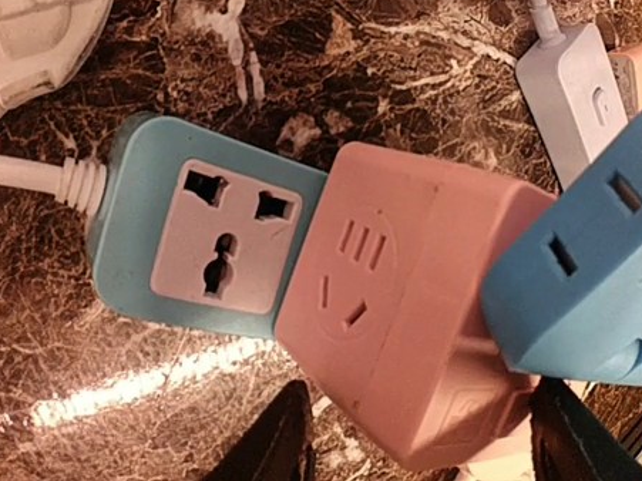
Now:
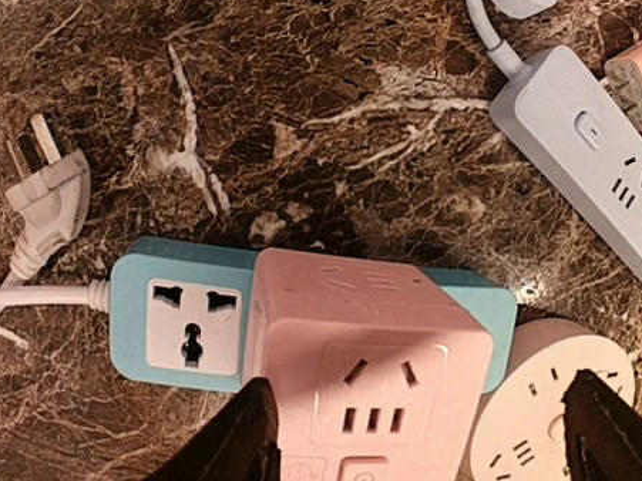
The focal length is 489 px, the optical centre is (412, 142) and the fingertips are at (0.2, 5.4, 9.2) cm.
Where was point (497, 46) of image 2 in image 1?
[545, 7]
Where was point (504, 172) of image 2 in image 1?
[515, 131]
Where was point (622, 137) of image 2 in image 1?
[620, 120]
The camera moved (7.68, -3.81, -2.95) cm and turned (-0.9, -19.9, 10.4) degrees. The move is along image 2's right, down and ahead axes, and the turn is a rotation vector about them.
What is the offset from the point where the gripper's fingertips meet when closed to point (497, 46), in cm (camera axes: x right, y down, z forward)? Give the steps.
Same point in image 1: (545, 7)
Lens distortion: small
Corrected for the turn = (545, 7) rotated by (0.9, 19.9, -10.4) degrees = (721, -68)
Parallax in x = 721 - 497 = 224 px
Pixels from centre = 721 - 412 = 309 px
Depth = (focal length * move right - pixels from centre * move ahead) / parallax = (489 * 7.68 - 309 * (-2.95)) / 224 = (3755.52 - (-911.55)) / 224 = 4667.07 / 224 = 20.8 cm
Right of the camera = (x - centre x) * depth / focal length = (497 - 412) * 20.8 / 489 = 3.6 cm
Down from the camera = (y - centre y) * depth / focal length = (46 - 142) * 20.8 / 489 = -4.1 cm
Offset = (right, down, depth) - fingertips = (3.6, -4.1, 20.8) - (0.2, 5.4, 9.2) = (3.4, -9.5, 11.6) cm
Between the fingers? no
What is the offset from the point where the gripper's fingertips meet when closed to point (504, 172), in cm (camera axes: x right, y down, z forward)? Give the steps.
Same point in image 1: (515, 131)
Lens distortion: small
Corrected for the turn = (515, 131) rotated by (0.9, 19.9, -10.4) degrees = (709, 83)
Parallax in x = 709 - 504 = 205 px
Pixels from centre = 709 - 412 = 297 px
Depth = (focal length * move right - pixels from centre * move ahead) / parallax = (489 * 7.68 - 297 * (-2.95)) / 205 = (3755.52 - (-876.15)) / 205 = 4631.67 / 205 = 22.6 cm
Right of the camera = (x - centre x) * depth / focal length = (504 - 412) * 22.6 / 489 = 4.3 cm
Down from the camera = (y - centre y) * depth / focal length = (172 - 142) * 22.6 / 489 = 1.4 cm
Offset = (right, down, depth) - fingertips = (4.3, 1.4, 22.6) - (0.2, 5.4, 9.2) = (4.1, -4.0, 13.4) cm
Between the fingers? no
